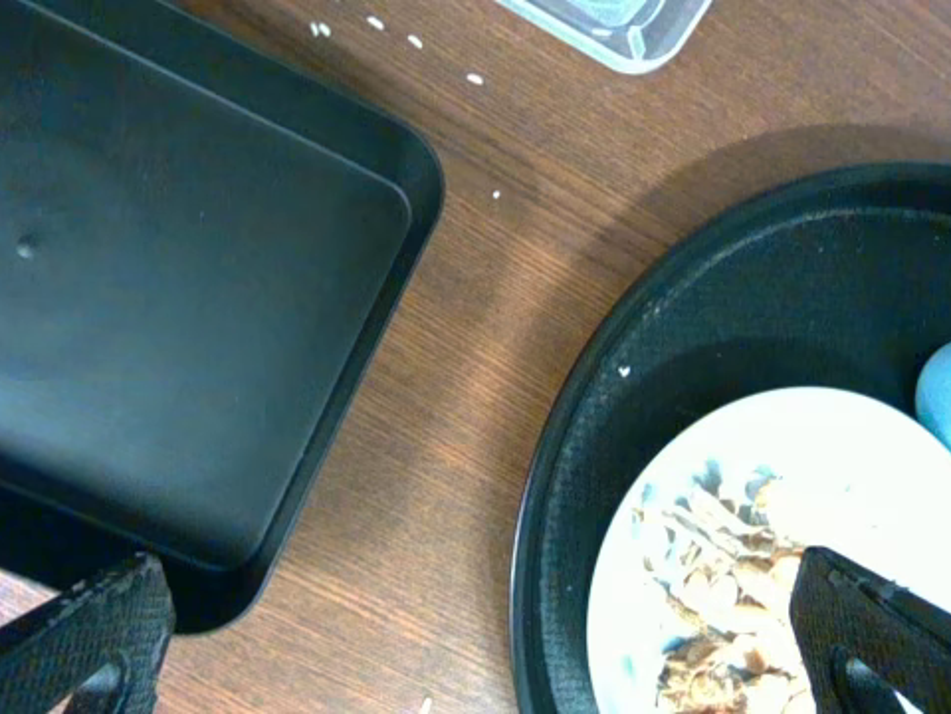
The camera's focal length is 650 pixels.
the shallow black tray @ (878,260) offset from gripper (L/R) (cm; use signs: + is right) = 17.9
